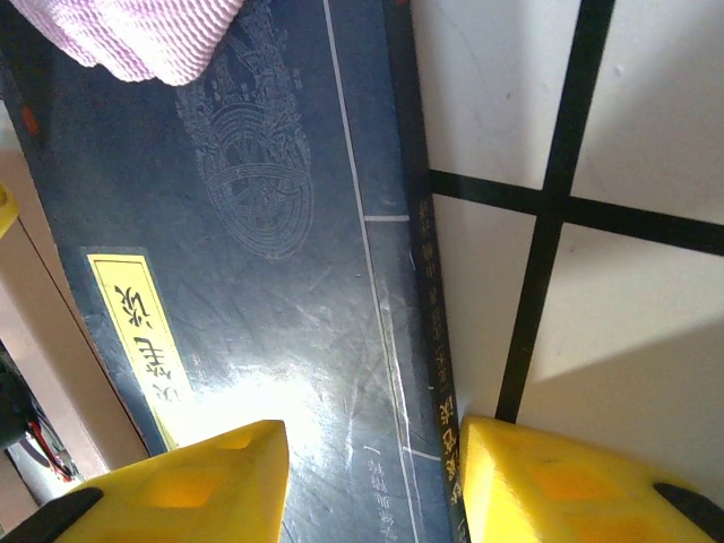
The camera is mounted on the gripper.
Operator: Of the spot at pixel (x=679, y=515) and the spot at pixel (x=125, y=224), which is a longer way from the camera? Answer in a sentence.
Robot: Ranking the spot at pixel (x=679, y=515) and the spot at pixel (x=125, y=224) by depth, the farther comes out as the spot at pixel (x=125, y=224).
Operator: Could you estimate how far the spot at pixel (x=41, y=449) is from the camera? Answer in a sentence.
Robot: Measured from the camera, the spot at pixel (x=41, y=449) is 37.8 centimeters away.
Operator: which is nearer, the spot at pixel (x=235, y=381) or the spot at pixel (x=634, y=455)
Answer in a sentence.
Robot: Of the spot at pixel (x=235, y=381) and the spot at pixel (x=634, y=455), the one in front from the camera's view is the spot at pixel (x=634, y=455).
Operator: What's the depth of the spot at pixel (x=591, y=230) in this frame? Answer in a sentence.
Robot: Relative to the camera, the spot at pixel (x=591, y=230) sits at a depth of 6.1 centimeters.
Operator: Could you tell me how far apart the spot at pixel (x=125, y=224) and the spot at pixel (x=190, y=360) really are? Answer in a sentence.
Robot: The actual distance between the spot at pixel (x=125, y=224) and the spot at pixel (x=190, y=360) is close to 4.1 centimeters.
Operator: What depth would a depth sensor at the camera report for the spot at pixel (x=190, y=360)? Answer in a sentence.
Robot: The distance between the lens and the spot at pixel (x=190, y=360) is 12.5 centimeters.
